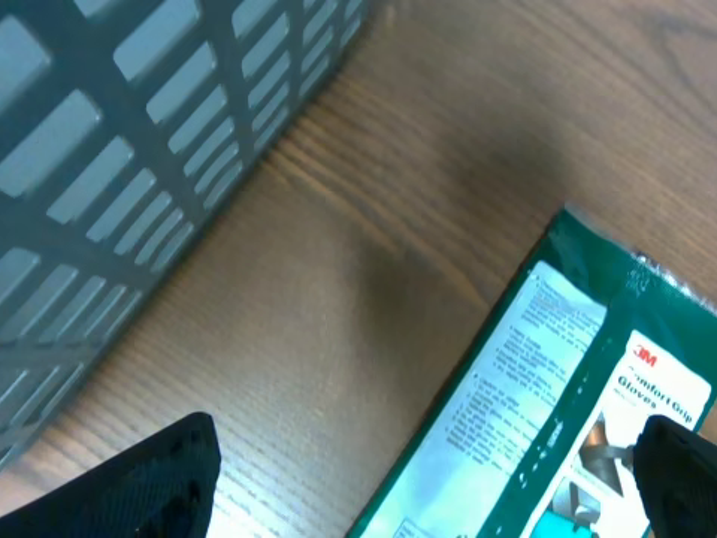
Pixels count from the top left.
* **the green glove pack @ (605, 350) lateral side relative to the gripper:** right
* **the green glove pack @ (605, 350) forward separation from the fingertips along the tool axis:** 16 cm
